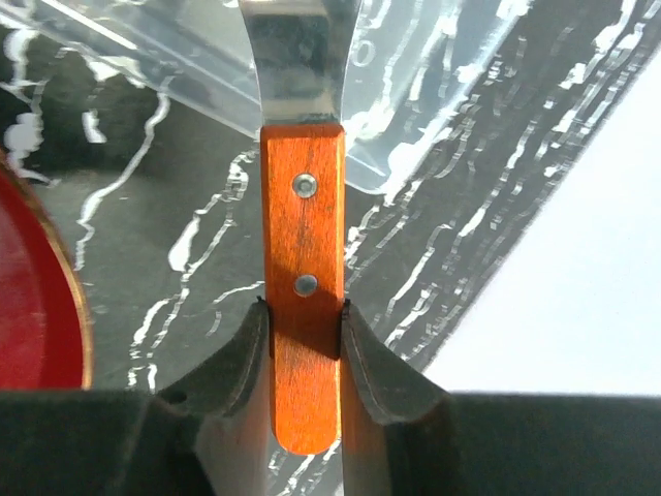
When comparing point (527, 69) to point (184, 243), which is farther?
point (527, 69)

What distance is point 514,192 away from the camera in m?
0.376

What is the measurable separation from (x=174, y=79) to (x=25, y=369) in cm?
12.5

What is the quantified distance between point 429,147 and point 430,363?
11.34 inches

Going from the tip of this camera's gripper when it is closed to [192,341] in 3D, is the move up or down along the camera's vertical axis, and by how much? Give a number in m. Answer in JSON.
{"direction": "down", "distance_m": 0.029}

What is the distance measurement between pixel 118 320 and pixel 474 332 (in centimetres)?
39.9

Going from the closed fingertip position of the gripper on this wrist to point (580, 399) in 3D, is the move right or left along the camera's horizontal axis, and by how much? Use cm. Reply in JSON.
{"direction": "right", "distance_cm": 3.3}

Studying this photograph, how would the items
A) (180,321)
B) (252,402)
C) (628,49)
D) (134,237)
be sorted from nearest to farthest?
(252,402) → (134,237) → (180,321) → (628,49)

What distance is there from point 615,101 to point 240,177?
37.2cm

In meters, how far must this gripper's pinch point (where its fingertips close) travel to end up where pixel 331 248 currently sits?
0.032

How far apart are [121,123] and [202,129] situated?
0.098 ft

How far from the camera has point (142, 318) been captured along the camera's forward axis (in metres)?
0.198

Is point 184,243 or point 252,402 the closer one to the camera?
point 252,402

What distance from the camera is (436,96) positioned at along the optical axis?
9.58 inches

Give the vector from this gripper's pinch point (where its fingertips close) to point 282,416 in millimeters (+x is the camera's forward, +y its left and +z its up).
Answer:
(1, 3, -38)

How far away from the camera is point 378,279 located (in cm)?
31.2

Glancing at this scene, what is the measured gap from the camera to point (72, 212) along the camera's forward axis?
15.2 cm

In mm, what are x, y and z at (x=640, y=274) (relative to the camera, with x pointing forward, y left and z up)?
(421, -287, -24)

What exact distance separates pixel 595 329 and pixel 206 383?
1.500ft

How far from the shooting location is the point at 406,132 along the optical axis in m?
0.244

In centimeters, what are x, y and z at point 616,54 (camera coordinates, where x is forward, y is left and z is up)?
(35.2, -22.0, 14.9)

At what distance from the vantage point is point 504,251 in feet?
1.432

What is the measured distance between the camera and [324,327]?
0.137m

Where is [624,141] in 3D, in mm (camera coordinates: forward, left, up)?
(444, -285, 104)

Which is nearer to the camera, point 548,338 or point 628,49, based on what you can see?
point 628,49

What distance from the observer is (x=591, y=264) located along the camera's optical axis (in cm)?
44.7

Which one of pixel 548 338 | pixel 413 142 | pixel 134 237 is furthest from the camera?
pixel 548 338
